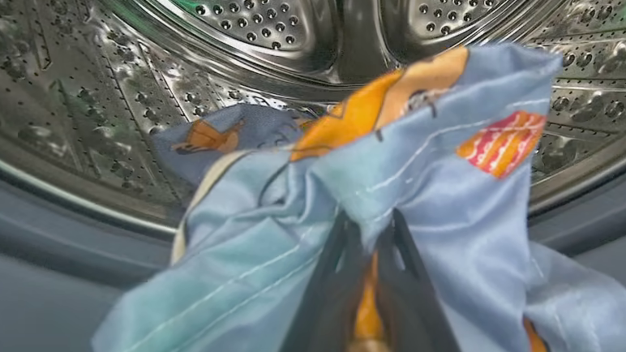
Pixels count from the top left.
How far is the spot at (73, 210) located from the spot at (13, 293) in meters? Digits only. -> 0.040
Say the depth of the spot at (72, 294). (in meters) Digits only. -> 0.150
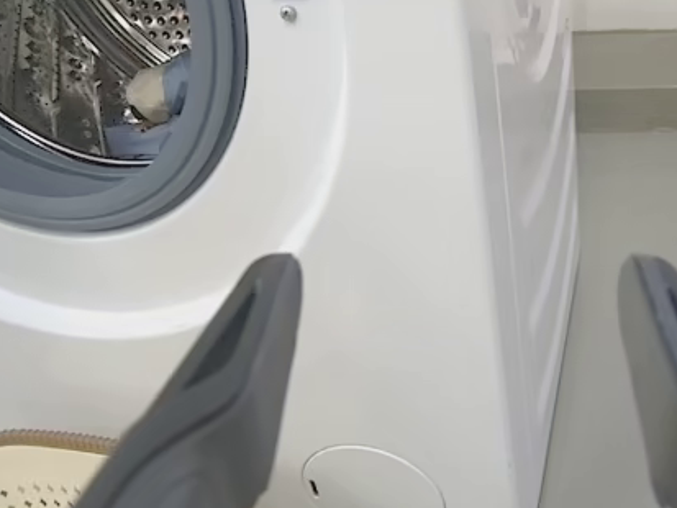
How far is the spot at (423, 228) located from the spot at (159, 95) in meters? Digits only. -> 0.332
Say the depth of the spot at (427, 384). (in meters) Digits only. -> 0.522
